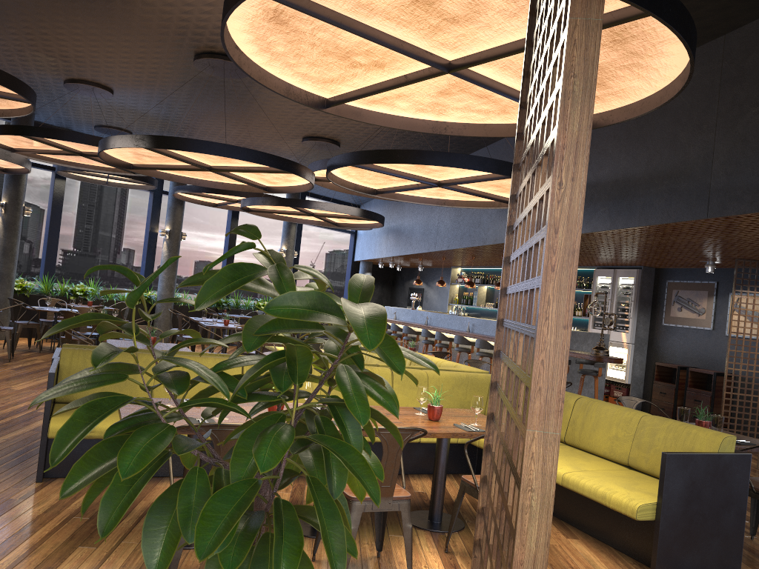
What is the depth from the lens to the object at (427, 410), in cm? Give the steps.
Edges: (413, 409), (442, 411)
True size across the line of sight ≈ 22.7 cm
Apparent size = √((442 − 413)² + (411 − 409)²) = 29 px
Focal length ≈ 660 px
Distance from the camera = focal length × true size ÷ apparent size = 660 × 22.7 ÷ 29 = 516.6 cm
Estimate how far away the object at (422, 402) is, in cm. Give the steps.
Edges: (423, 386), (421, 415)
True size across the line of sight ≈ 21.9 cm
Apparent size = √((423 − 421)² + (415 − 386)²) = 29 px
Distance from the camera = focal length × true size ÷ apparent size = 660 × 21.9 ÷ 29 = 498.4 cm
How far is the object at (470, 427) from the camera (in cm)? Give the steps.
Edges: (454, 426), (484, 429)
True size across the line of sight ≈ 20.7 cm
Apparent size = √((484 − 454)² + (429 − 426)²) = 30 px
Distance from the camera = focal length × true size ÷ apparent size = 660 × 20.7 ÷ 30 = 455.4 cm
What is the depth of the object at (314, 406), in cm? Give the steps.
Edges: (305, 407), (325, 407)
True size across the line of sight ≈ 15.1 cm
Apparent size = 325 − 305 = 20 px
Distance from the camera = focal length × true size ÷ apparent size = 660 × 15.1 ÷ 20 = 498.3 cm
